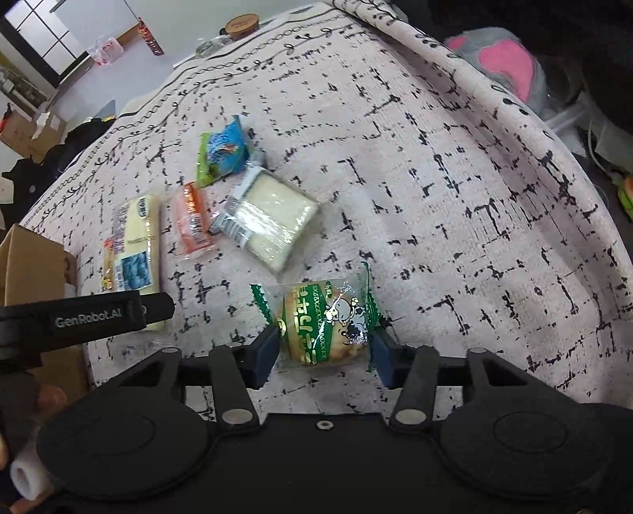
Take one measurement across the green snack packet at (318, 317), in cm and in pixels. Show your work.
Physical span ≈ 3.9 cm
Edge pixels: (311, 281), (327, 362)
Span in the image = sqrt((327 - 311)^2 + (362 - 281)^2) = 83 px
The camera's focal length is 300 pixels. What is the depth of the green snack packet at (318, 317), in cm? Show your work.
Depth = focal length * physical span / span in the image = 300 * 3.9 / 83 = 14.1 cm
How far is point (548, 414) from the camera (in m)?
0.046
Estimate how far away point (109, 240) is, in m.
0.223
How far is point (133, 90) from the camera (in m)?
1.119
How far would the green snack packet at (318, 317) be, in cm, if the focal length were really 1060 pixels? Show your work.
Depth = focal length * physical span / span in the image = 1060 * 3.9 / 83 = 49.8 cm
